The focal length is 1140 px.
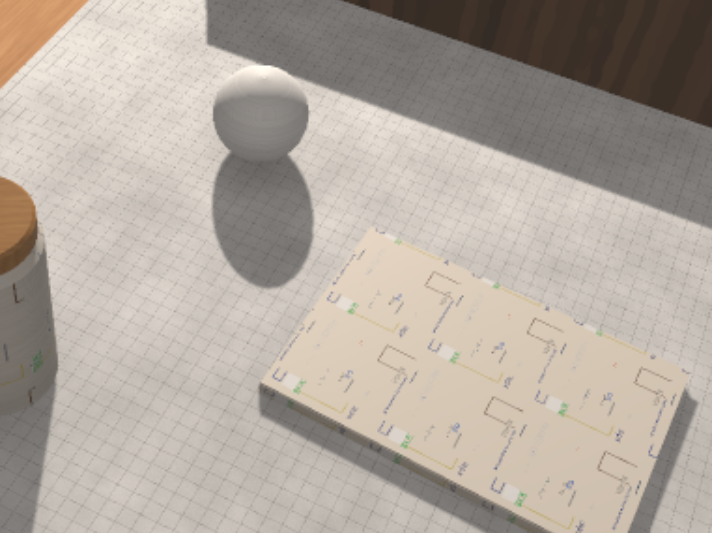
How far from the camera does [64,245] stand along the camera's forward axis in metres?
0.73

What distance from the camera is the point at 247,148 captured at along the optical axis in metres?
0.77

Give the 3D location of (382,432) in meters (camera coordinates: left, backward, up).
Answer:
(-0.015, -0.660, -0.096)

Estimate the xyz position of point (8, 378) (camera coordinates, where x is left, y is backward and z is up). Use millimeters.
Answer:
(190, -612, -62)

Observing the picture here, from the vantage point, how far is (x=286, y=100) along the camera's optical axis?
761 mm

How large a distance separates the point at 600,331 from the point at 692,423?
0.08 metres

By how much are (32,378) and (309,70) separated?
1.181 ft

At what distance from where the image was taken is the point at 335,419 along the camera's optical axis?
0.66m

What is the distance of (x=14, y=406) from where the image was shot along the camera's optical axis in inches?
24.92

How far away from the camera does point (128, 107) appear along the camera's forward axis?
82.4cm

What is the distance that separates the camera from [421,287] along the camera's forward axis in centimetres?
73.6

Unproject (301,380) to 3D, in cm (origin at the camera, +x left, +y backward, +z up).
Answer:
(3.2, -67.6, -6.8)

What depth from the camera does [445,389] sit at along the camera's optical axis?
0.69 meters

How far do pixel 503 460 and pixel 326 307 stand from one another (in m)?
0.14

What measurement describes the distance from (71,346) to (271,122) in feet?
0.66

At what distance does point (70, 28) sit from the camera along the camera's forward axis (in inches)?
34.39
